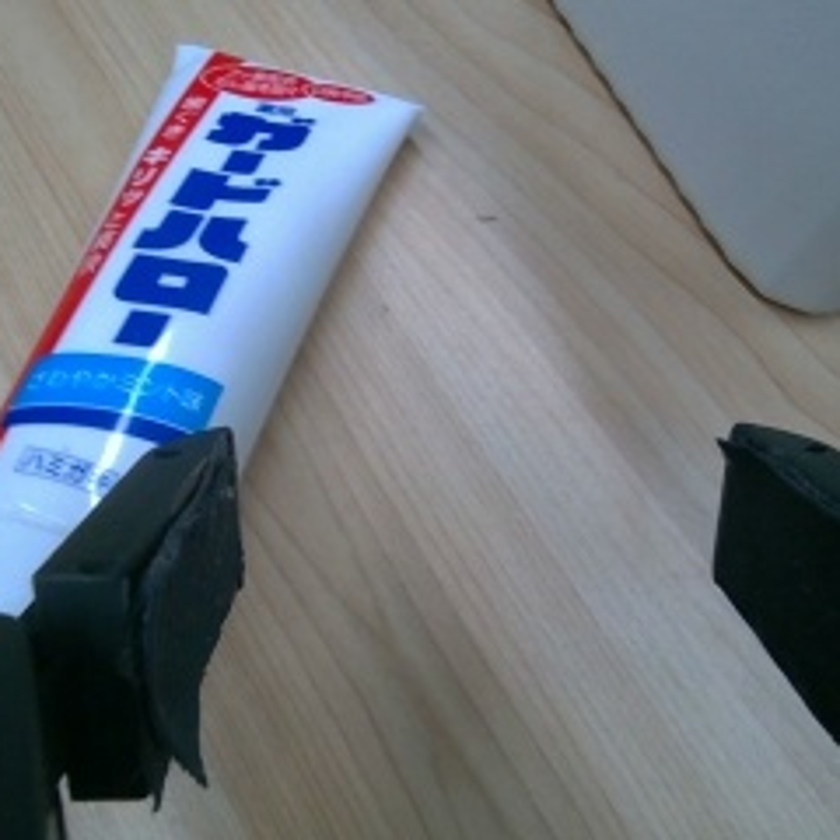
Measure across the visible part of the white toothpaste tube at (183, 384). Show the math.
True size ≈ 4.2 cm
Endpoints: (52, 319), (262, 424)
Size in the image = sqrt((262 - 52)^2 + (424 - 319)^2) = 235 px
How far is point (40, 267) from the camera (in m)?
0.170
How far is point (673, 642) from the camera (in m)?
0.151
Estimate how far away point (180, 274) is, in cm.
14.1
